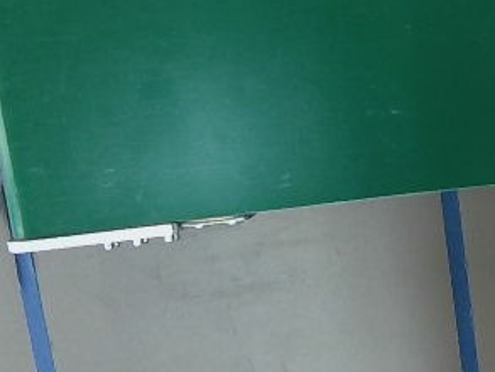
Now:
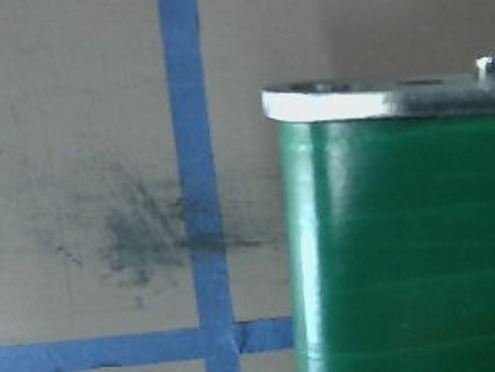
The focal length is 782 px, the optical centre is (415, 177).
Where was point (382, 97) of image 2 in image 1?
out of view
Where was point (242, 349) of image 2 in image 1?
hidden
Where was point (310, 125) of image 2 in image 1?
out of view
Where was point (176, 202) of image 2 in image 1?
out of view
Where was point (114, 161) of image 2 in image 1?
out of view
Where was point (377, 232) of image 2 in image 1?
out of view
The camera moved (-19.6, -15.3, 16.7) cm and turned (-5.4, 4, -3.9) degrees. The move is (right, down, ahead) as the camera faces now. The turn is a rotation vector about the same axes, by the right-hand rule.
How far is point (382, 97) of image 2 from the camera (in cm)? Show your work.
Same point in image 1: out of view, so can't triangulate
Estimated depth: about 15.6 cm
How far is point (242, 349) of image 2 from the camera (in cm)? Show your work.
Same point in image 1: hidden, so can't triangulate
Estimated depth: about 23.9 cm
